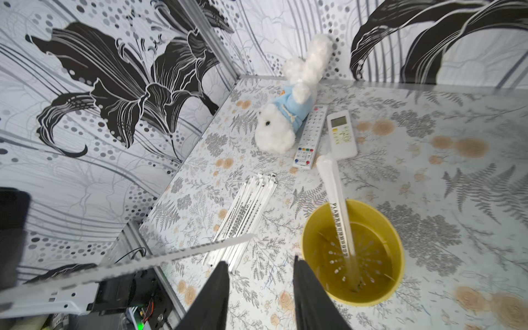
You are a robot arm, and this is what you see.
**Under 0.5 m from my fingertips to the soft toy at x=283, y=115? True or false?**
True.

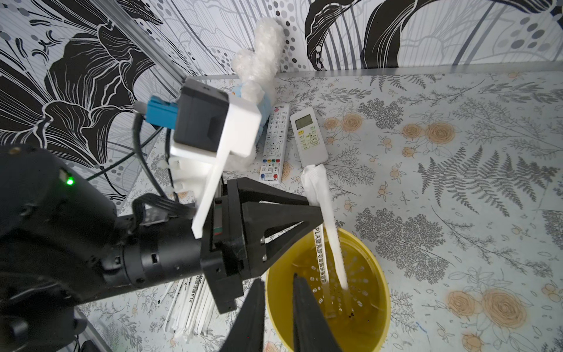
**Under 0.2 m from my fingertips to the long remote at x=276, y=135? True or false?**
False.

